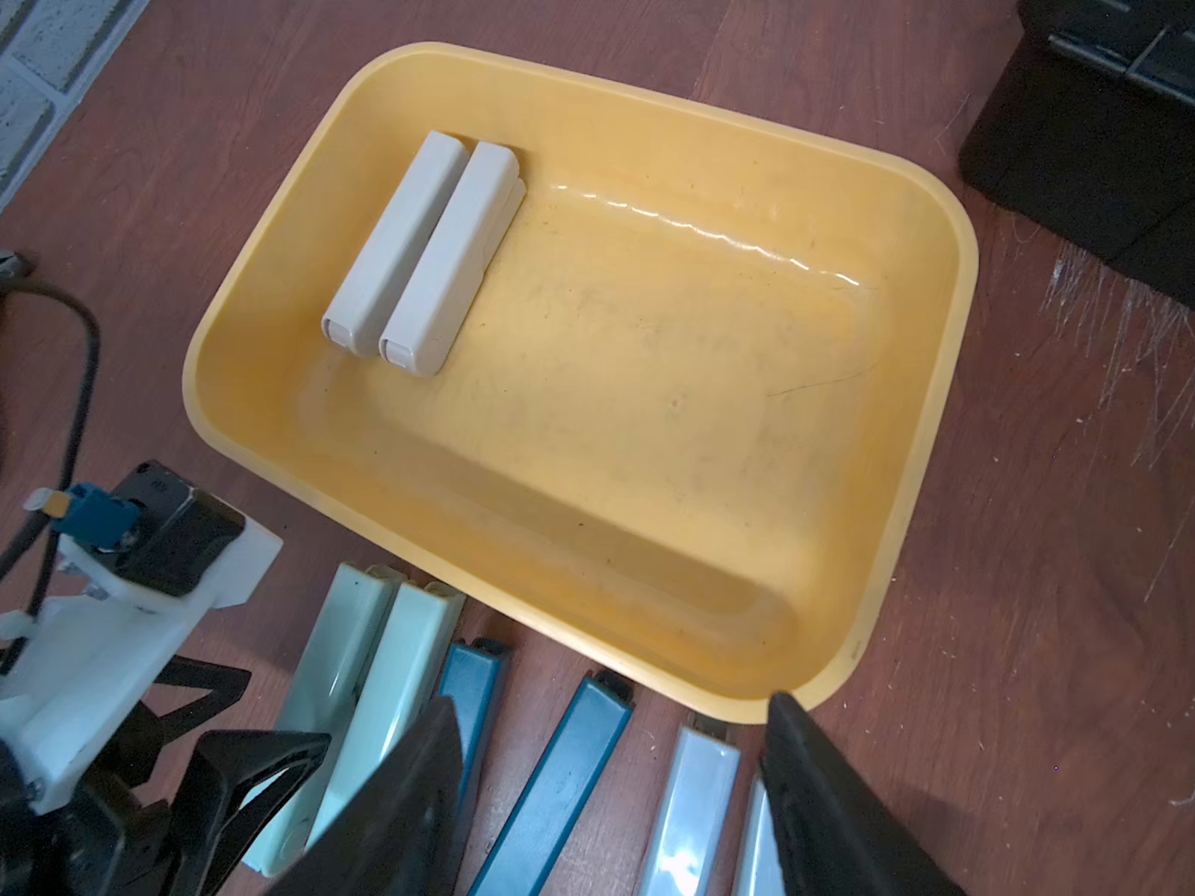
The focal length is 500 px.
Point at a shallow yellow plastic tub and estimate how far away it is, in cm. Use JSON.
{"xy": [652, 461], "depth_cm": 28.6}
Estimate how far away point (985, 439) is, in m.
0.270
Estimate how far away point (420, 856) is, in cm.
8.0
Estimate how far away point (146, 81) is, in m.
0.417
